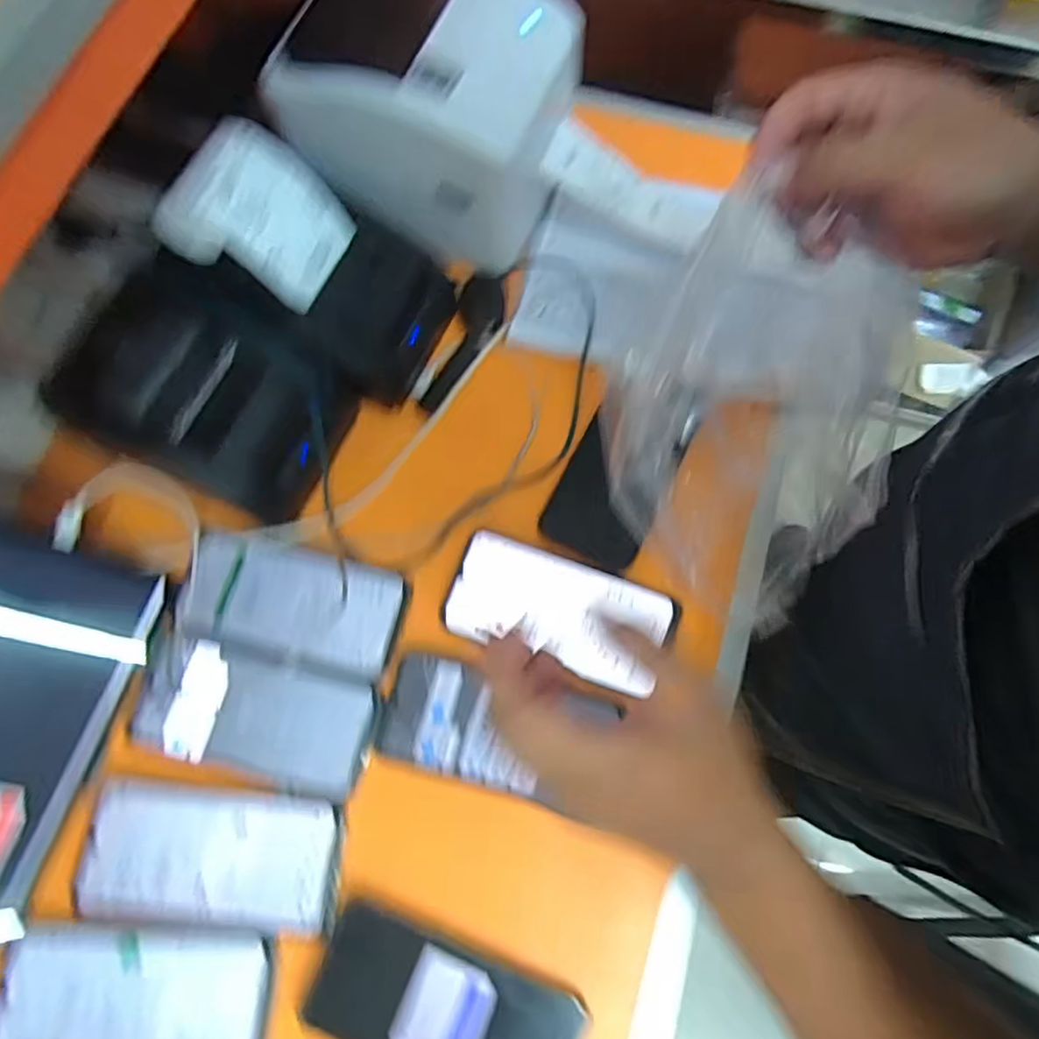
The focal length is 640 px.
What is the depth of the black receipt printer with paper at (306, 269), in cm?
49.9
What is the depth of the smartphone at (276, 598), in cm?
48.1
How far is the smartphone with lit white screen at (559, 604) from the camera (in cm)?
47.8
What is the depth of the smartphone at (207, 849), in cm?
42.8
